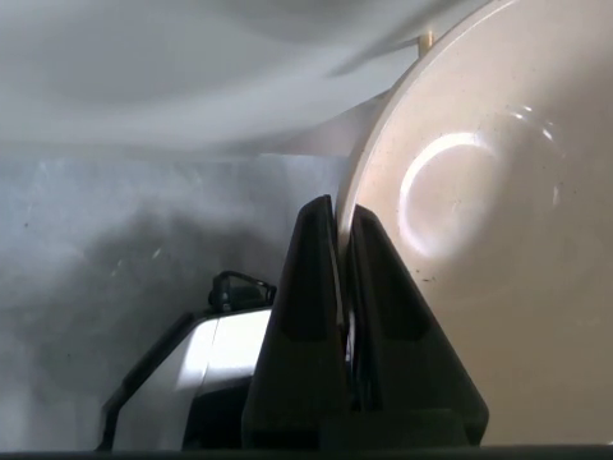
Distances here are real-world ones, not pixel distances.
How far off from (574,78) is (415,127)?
6.6 cm

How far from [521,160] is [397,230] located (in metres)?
0.06

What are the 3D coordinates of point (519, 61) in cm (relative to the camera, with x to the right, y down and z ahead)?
(7.8, -6.1, 15.1)

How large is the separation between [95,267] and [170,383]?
279 millimetres

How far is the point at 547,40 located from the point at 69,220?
69.6cm

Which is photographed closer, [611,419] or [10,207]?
[611,419]

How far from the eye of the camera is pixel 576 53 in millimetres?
151

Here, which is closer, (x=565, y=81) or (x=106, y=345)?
(x=565, y=81)

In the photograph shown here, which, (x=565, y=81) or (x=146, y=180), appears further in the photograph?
(x=146, y=180)

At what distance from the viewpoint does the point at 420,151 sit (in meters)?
0.17

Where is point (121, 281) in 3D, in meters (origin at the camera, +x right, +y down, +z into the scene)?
(-0.313, 0.088, 0.699)

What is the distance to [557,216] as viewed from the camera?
18.4 cm

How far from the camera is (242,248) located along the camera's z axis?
0.80 metres

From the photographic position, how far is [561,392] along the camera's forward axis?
170 millimetres

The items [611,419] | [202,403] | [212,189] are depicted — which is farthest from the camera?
[212,189]

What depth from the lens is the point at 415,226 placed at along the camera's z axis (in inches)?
6.88

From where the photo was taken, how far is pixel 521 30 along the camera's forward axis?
0.14 meters

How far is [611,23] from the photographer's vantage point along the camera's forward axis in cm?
14.3

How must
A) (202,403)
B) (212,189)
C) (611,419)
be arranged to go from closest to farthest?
1. (611,419)
2. (202,403)
3. (212,189)

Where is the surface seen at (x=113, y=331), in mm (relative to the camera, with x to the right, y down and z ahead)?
(-326, 171, 692)

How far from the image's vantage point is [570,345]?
17.9cm

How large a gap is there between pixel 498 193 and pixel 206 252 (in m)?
0.65

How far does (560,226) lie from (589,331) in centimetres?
4.7
